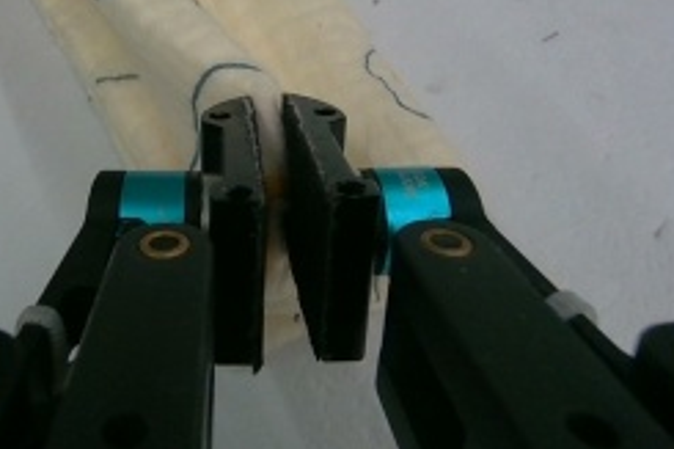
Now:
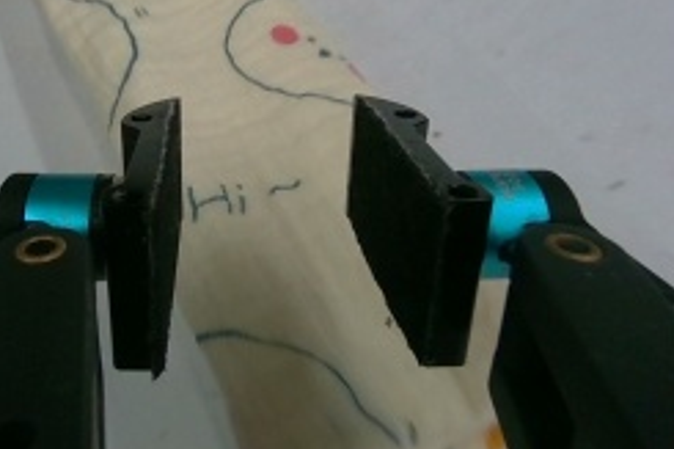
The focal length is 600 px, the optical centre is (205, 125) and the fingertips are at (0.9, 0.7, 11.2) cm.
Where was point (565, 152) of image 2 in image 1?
[502, 8]
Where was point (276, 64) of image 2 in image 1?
out of view
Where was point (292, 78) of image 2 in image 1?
out of view
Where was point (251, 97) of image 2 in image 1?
out of view
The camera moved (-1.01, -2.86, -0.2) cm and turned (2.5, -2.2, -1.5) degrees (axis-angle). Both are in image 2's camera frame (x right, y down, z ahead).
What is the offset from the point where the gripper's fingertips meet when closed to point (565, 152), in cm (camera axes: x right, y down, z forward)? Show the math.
Match in image 1: (502, 8)
Lens distortion: small
With the camera's turn undone = (502, 8) rotated by (-2.5, 2.2, 1.5) degrees = (532, 41)
Shift in y = 41 − 152 = -111 px
Pixels from centre = 41 − 125 = -84 px
Depth = (focal length × move down − pixels from centre × move ahead) / shift = (600 × (-2.86) − (-84) × (-0.2)) / (-111) = (-1716 − 16.8) / (-111) = -1732.8 / (-111) = 15.6 cm
Right of the camera = (x − centre x) × depth / focal length = (565 − 205) × 15.6 / 600 = 9.4 cm
Down from the camera = (y − centre y) × depth / focal length = (152 − 125) × 15.6 / 600 = 0.7 cm
From the fingertips = (right, down, depth) − fingertips = (9.4, 0.7, 15.6) − (0.9, 0.7, 11.2) = (8.5, 0.0, 4.4) cm
Between the fingers? no
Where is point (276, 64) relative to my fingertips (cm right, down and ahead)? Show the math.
Match in image 1: out of view, so can't triangulate
Depth ≈ 17.1 cm
Right of the camera = (x − centre x) × depth / focal length = (276 − 205) × 17.1 / 600 = 2.0 cm
Down from the camera = (y − centre y) × depth / focal length = (64 − 125) × 17.1 / 600 = -1.7 cm
From the fingertips = (right, down, depth) − fingertips = (2.0, -1.7, 17.1) − (0.9, 0.7, 11.2) = (1.1, -2.4, 5.9) cm
Between the fingers? no
